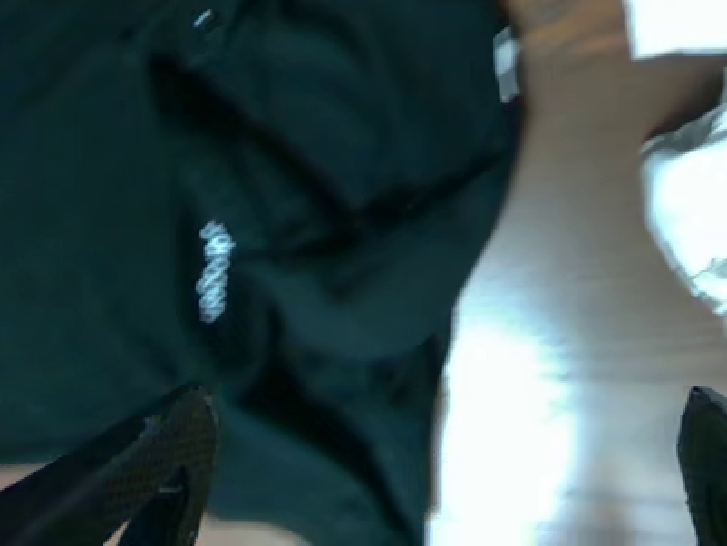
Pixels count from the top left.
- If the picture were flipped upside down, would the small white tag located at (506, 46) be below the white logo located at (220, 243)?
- yes
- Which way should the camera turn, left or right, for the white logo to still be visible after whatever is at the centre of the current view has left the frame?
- left
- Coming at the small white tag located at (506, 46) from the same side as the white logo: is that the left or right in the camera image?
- left
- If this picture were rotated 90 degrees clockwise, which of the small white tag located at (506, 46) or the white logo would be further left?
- the white logo
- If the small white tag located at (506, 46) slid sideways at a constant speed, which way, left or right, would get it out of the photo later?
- left
